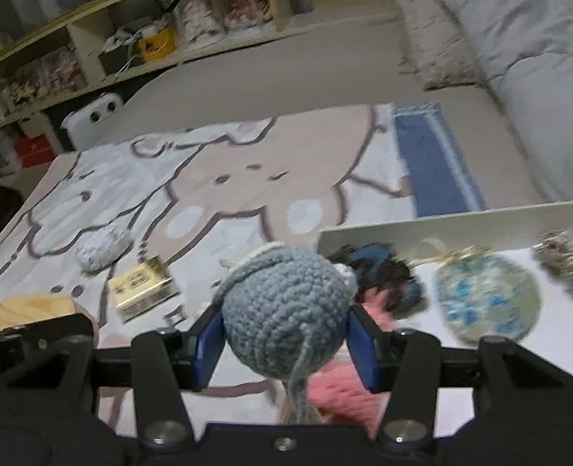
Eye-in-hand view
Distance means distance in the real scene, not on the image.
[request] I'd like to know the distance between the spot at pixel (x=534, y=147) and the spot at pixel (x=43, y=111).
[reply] 158.4 centimeters
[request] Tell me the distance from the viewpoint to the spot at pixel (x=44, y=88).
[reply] 135.3 centimeters
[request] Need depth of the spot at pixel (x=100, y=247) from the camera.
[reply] 47.6 centimeters
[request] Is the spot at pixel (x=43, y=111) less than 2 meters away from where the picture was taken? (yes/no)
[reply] yes
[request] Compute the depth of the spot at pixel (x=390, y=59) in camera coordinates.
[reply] 82.3 centimeters
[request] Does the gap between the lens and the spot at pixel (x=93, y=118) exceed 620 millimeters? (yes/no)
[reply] yes
